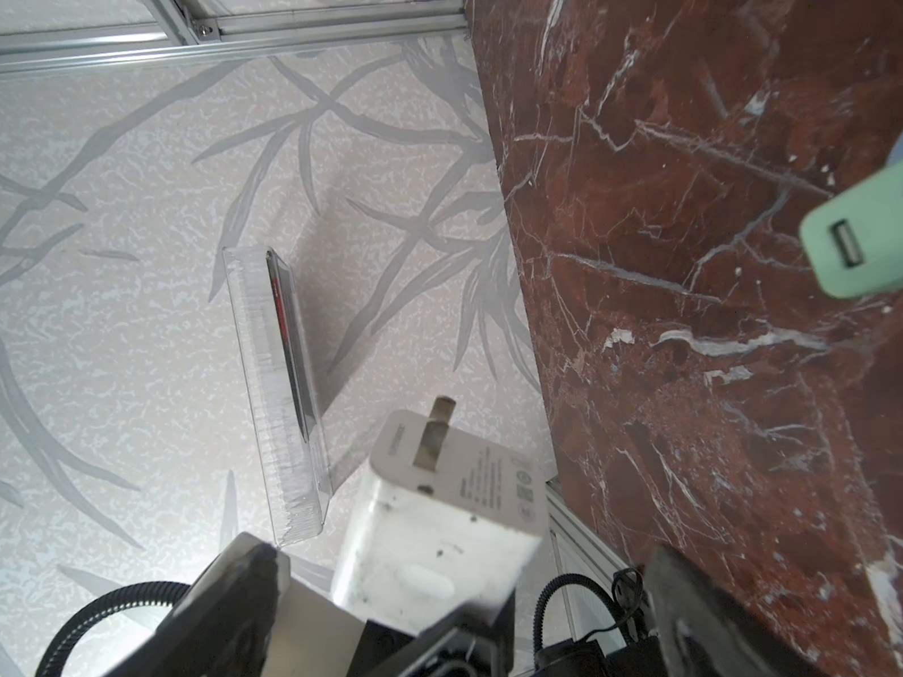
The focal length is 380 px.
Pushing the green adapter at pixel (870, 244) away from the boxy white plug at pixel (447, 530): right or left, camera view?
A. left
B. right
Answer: B.
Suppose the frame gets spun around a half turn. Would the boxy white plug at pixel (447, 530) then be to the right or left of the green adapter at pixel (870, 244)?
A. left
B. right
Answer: B.
